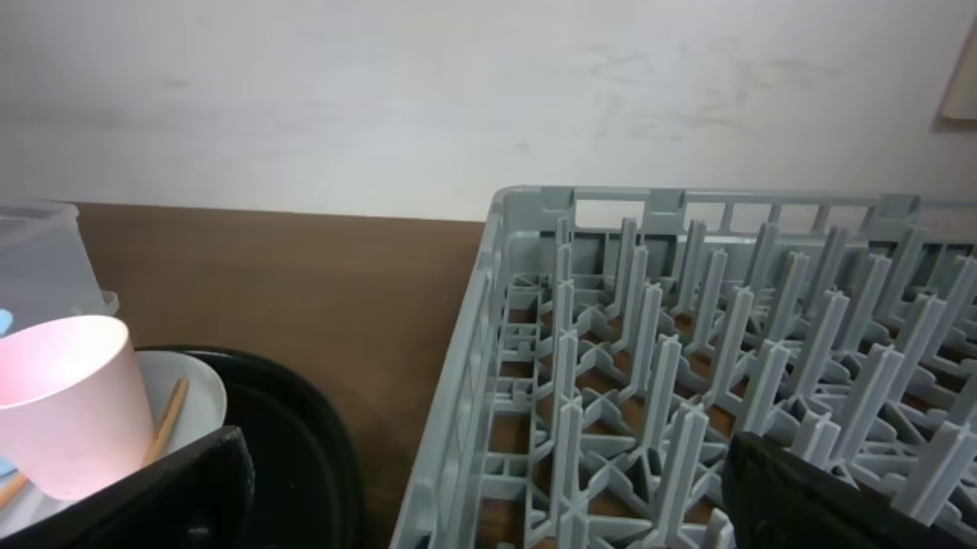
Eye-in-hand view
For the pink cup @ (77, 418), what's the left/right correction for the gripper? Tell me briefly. The off-center distance of the pink cup @ (77, 418) from the gripper centerline is 21.5 centimeters left.
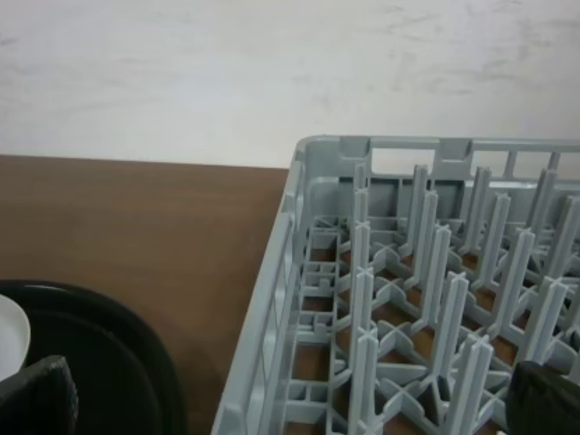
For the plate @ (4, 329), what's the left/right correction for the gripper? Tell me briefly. The off-center distance of the plate @ (4, 329) from the gripper centerline is 21.9 centimeters left.
